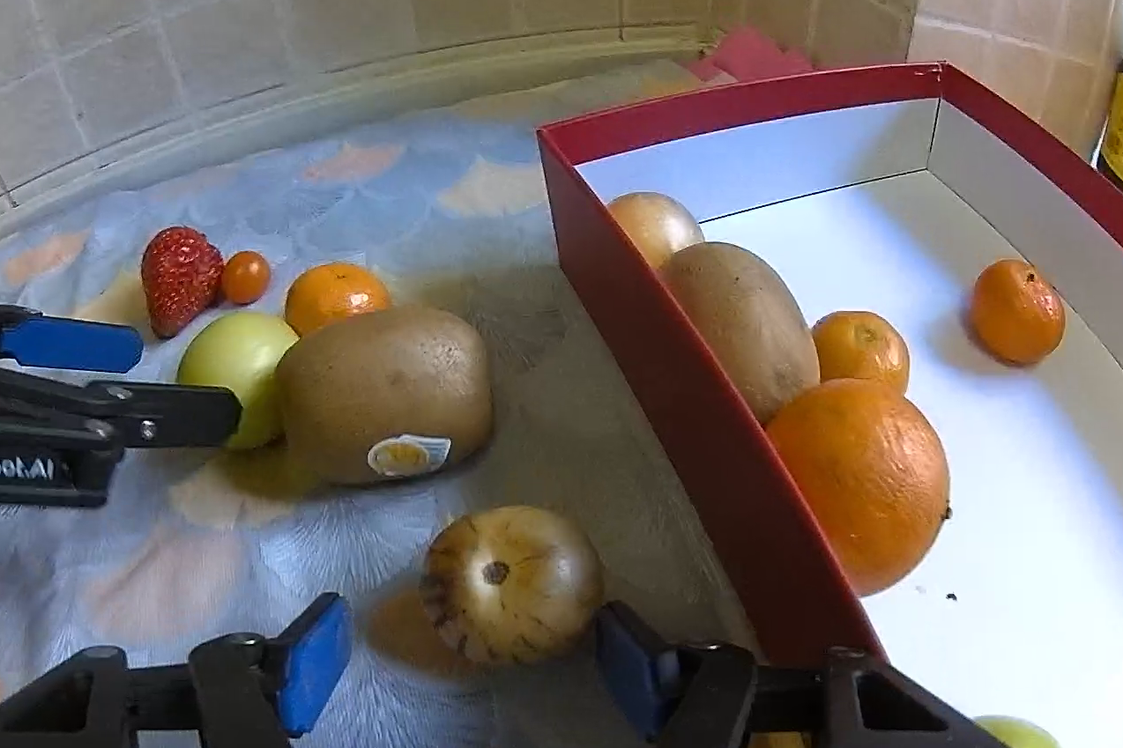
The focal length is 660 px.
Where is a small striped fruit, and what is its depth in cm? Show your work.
Location: (512, 586)
Edge pixels: (425, 607), (601, 564)
Size in the image = √((601 - 425)² + (607 - 564)²) = 181 px
Real size ≈ 4.4 cm
Distance = focal length × real size / size in the image = 660 × 4.4 / 181 = 16.0 cm
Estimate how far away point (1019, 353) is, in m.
0.19
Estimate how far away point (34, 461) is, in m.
0.12
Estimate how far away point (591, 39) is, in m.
0.39
